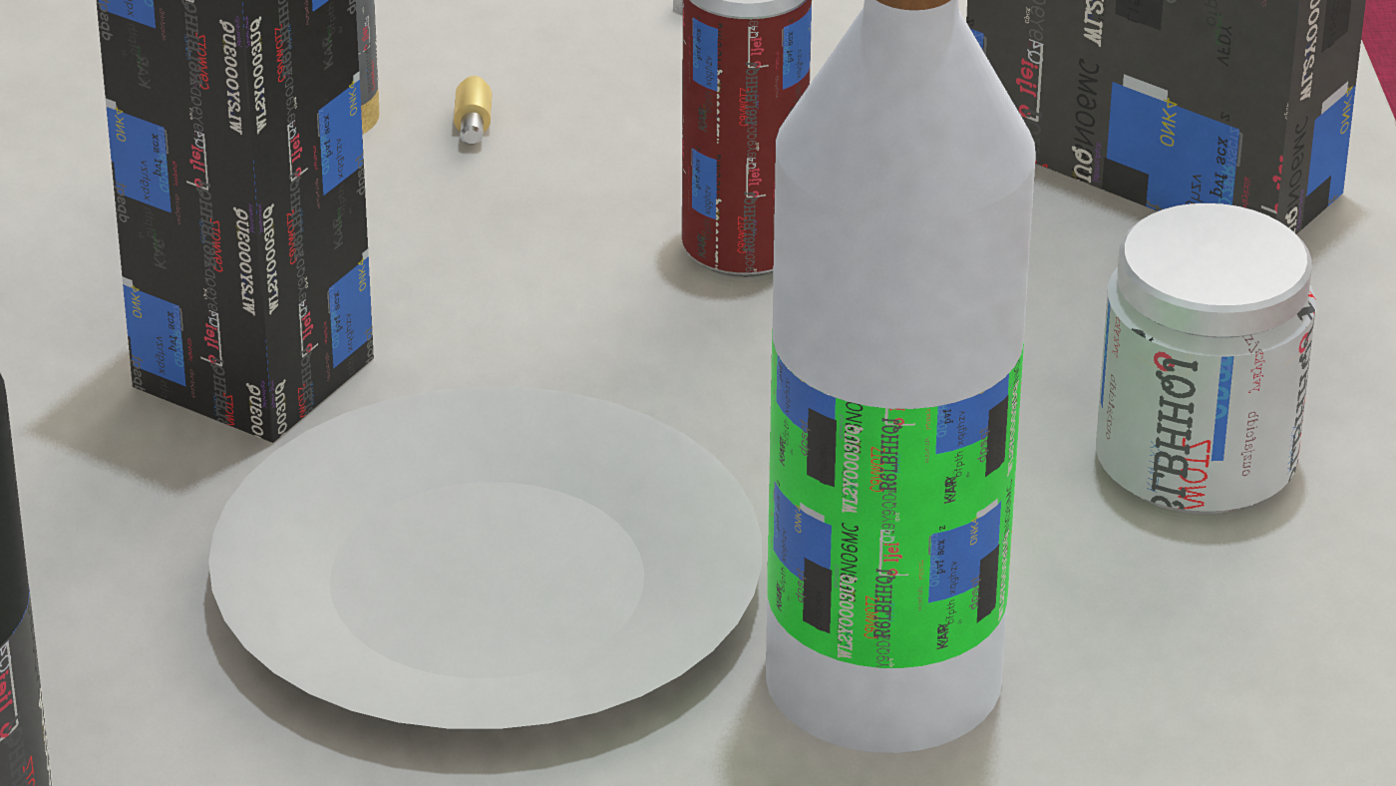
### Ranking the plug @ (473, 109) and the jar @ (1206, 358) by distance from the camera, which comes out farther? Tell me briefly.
The plug.

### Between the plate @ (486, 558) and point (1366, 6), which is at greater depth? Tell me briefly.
Point (1366, 6).

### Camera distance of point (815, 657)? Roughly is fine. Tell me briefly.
Approximately 1.5 m.

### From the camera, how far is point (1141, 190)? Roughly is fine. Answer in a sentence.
That's 1.8 m.

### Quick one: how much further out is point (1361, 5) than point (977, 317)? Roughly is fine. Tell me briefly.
Approximately 0.3 m.

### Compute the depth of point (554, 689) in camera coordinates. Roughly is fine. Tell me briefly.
Estimated at 1.5 m.

